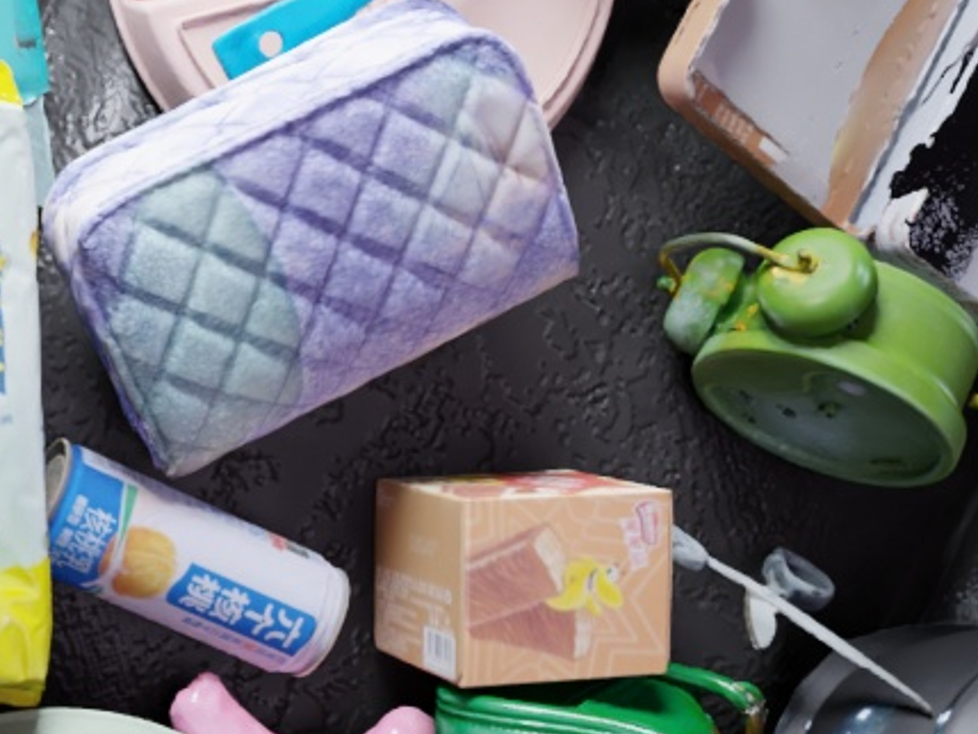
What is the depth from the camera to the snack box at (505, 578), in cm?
87.6
